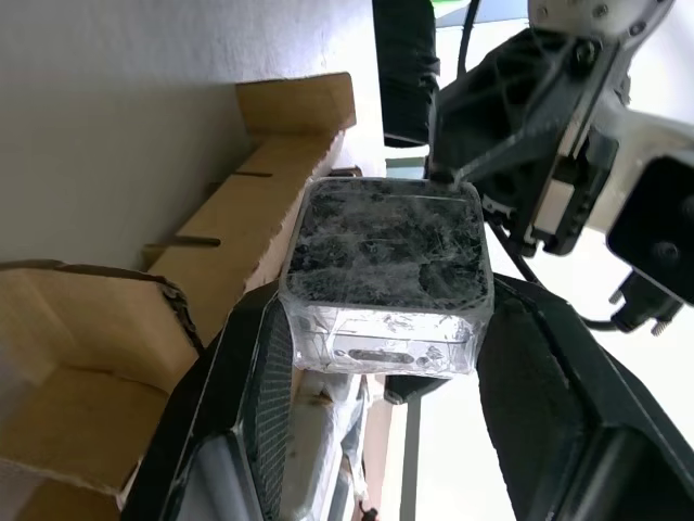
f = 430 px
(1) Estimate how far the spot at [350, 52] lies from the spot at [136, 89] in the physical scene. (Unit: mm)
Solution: 298 millimeters
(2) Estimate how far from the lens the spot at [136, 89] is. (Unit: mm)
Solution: 123 millimeters
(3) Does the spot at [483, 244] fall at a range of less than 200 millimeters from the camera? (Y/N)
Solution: Y
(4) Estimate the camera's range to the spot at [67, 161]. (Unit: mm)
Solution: 102 millimeters
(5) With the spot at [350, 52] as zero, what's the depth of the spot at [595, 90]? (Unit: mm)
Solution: -245 millimeters
